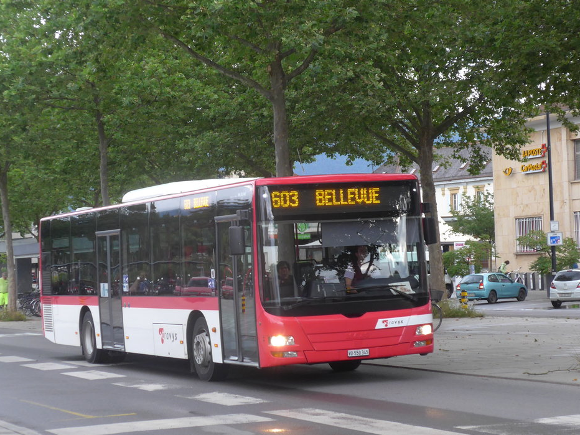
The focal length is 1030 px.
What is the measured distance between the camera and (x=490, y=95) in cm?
1894

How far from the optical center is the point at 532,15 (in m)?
18.1

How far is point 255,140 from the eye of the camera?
3320 centimetres

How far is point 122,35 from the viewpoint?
2258 cm

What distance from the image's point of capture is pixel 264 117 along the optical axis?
3238cm

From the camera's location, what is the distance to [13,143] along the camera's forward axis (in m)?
35.6

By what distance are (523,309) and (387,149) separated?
28.9 ft

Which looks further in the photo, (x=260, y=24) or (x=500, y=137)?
(x=500, y=137)

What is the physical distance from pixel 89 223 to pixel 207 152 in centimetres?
1285

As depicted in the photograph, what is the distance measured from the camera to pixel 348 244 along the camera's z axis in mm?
13883

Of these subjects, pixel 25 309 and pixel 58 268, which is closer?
pixel 58 268

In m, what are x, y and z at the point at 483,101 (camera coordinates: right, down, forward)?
(5.33, -3.21, 28.45)

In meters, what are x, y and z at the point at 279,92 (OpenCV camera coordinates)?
(-0.23, -2.78, 22.79)

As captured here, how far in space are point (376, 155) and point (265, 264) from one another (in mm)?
22676

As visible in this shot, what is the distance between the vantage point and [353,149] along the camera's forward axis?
33738mm

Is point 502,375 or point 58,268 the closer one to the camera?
point 502,375

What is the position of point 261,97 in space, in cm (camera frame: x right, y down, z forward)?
(-89, -378, 3231)

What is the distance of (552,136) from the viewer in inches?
2288

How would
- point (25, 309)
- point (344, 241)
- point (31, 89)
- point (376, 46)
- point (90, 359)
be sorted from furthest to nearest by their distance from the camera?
1. point (25, 309)
2. point (31, 89)
3. point (376, 46)
4. point (90, 359)
5. point (344, 241)

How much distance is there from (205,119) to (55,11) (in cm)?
979

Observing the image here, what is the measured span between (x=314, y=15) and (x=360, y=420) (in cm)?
1221

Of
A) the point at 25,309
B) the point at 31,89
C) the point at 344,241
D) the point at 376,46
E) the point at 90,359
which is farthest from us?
the point at 25,309

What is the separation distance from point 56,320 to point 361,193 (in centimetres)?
1037
